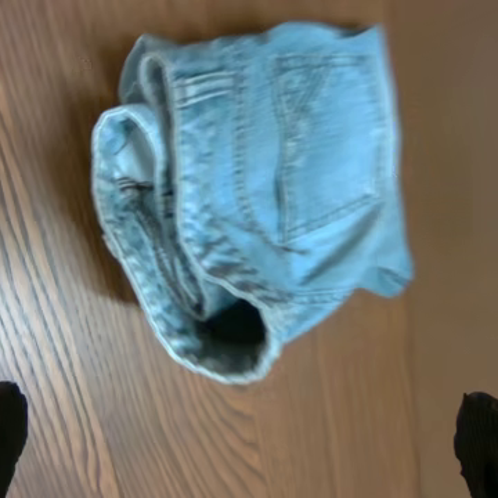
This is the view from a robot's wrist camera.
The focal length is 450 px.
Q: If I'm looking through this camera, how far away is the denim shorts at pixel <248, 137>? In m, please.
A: About 0.282 m.
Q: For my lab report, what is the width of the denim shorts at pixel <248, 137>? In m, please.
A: About 0.188 m.
